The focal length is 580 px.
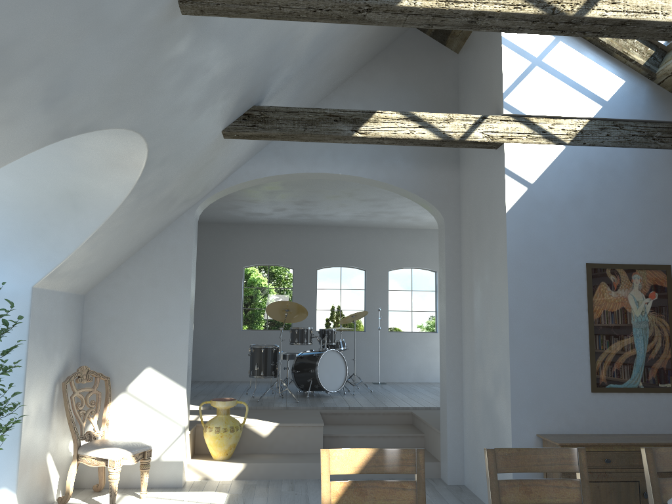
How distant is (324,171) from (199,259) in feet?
18.2

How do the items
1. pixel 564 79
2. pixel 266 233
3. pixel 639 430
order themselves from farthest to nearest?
pixel 266 233 → pixel 564 79 → pixel 639 430

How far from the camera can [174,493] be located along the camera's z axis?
533 centimetres

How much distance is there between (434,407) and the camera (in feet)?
25.0

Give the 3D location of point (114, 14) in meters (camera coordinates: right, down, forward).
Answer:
(-0.98, -1.05, 2.57)

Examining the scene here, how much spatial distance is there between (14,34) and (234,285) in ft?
29.0

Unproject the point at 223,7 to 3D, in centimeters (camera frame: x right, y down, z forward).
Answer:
(-56, -121, 288)

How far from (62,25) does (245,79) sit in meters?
1.91

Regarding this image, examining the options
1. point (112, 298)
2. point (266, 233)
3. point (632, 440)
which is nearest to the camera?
point (632, 440)

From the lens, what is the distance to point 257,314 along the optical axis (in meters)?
11.0

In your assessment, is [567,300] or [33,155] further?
[567,300]

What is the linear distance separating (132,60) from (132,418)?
3.78 m

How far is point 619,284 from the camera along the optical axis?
4814 mm

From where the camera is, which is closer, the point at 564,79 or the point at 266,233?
the point at 564,79

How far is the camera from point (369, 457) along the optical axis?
8.53 ft

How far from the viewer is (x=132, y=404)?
5.59 meters

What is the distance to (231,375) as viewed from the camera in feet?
35.2

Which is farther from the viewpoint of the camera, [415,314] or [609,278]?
[415,314]

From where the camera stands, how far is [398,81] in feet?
20.4

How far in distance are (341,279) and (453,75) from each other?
5.62m

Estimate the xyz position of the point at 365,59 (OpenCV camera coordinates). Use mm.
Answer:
(311, -2004, 6056)

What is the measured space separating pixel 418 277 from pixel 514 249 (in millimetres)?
6583

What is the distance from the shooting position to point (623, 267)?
483 centimetres
